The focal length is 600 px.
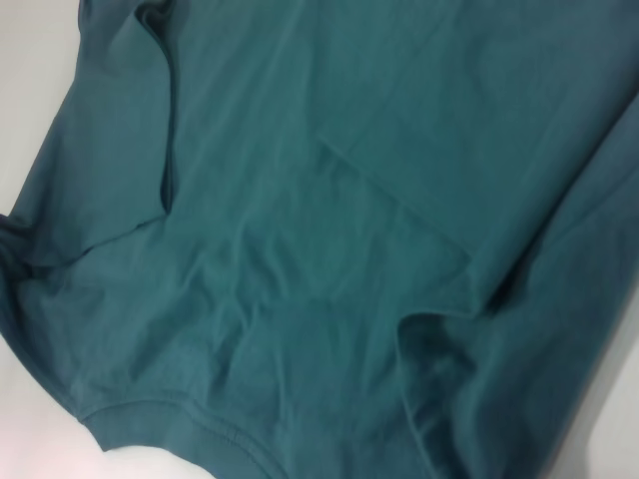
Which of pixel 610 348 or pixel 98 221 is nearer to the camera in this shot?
pixel 610 348

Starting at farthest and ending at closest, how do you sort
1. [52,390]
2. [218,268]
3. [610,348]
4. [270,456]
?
[52,390], [218,268], [270,456], [610,348]

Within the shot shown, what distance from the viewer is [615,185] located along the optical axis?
7.81 inches

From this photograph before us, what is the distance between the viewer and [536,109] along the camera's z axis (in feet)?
0.73

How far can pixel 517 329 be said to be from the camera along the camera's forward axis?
208mm

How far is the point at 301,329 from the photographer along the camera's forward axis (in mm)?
276

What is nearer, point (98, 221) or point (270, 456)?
point (270, 456)

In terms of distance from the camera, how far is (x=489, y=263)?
21.5 centimetres

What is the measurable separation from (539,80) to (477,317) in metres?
0.09

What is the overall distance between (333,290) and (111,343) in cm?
17.2

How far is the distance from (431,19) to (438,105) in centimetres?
4.2

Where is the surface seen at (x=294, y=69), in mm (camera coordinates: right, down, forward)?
(-16, -91, 320)

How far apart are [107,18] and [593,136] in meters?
0.38

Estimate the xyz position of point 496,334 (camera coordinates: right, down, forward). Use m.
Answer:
(0.060, 0.033, 0.214)

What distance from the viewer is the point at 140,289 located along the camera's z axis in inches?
14.31

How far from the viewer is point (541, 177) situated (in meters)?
0.21

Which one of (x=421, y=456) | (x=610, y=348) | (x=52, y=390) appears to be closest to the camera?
(x=610, y=348)

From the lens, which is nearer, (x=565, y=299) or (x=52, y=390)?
(x=565, y=299)

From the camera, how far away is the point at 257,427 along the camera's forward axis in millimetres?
281

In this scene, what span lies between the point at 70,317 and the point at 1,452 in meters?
0.11

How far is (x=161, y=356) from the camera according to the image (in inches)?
13.34

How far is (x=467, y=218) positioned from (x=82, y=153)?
1.041 ft

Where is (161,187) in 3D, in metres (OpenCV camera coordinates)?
(-0.101, -0.034, 0.375)
